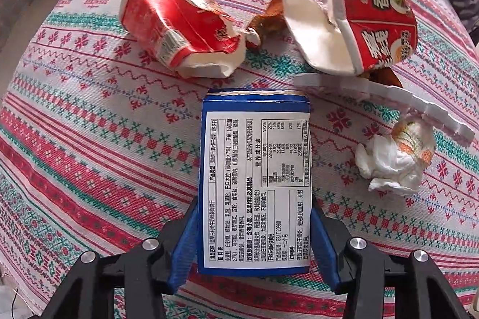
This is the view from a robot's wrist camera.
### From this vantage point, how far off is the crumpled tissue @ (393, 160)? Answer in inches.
4 in

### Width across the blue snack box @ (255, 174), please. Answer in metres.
0.06 m

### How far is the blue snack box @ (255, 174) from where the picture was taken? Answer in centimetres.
11 cm

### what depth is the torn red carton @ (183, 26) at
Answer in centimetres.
11 cm

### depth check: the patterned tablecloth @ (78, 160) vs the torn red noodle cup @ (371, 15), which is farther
the patterned tablecloth

